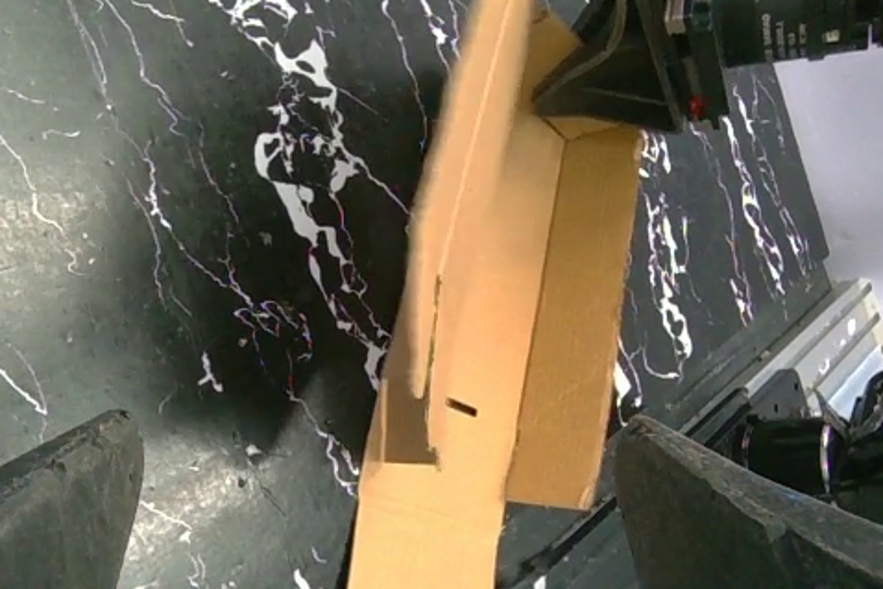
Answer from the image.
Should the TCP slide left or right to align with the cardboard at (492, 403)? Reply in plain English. The side of the gripper that the cardboard at (492, 403) is on is the right.
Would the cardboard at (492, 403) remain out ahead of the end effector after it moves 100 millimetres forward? yes
